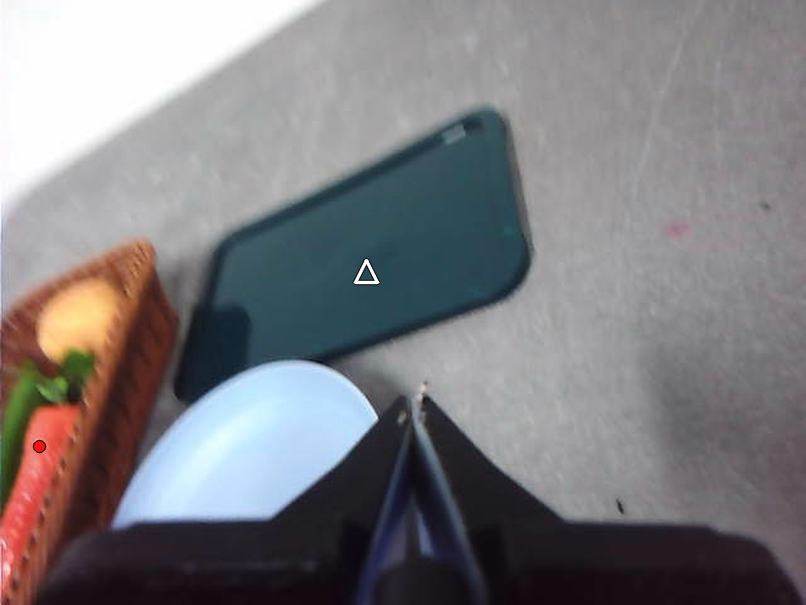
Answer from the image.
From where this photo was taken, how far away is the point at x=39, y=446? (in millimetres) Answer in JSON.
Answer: {"answer_mm": 367}
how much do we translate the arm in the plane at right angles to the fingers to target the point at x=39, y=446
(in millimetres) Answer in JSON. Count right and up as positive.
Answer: {"right_mm": -241, "up_mm": -148}
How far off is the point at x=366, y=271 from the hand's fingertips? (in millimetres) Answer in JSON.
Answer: {"answer_mm": 252}
